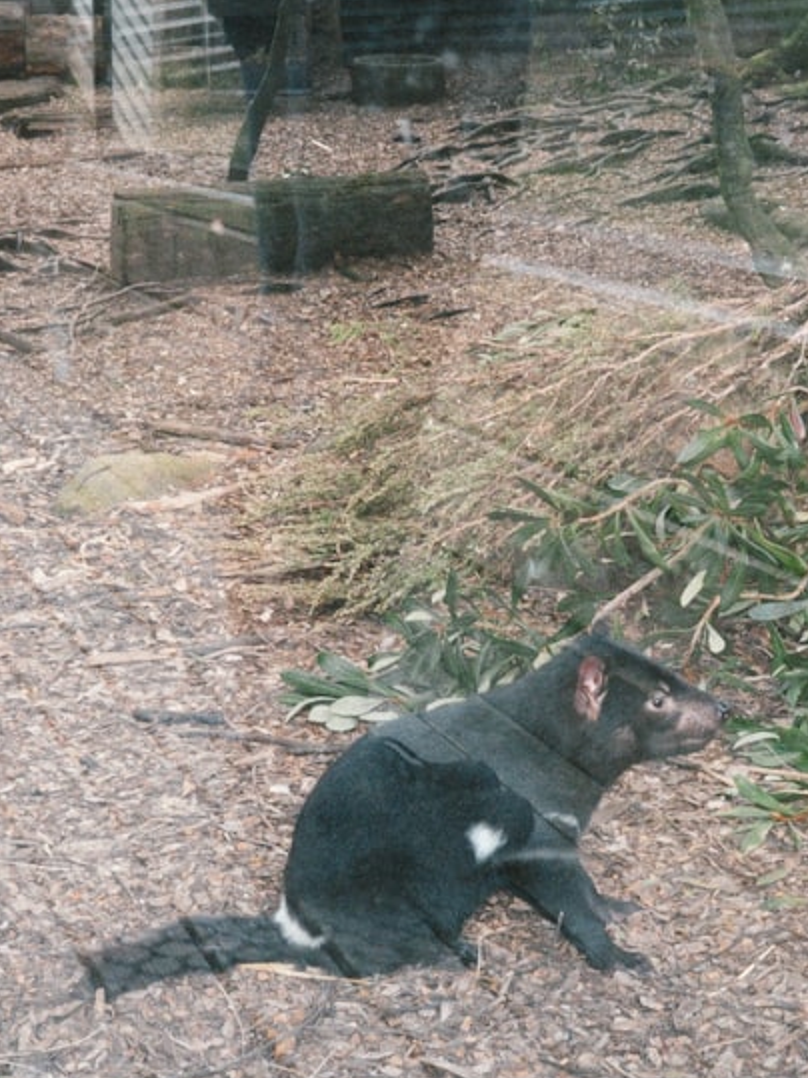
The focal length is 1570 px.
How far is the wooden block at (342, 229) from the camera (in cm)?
262.3
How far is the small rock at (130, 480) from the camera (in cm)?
224.4
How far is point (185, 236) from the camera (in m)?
2.47
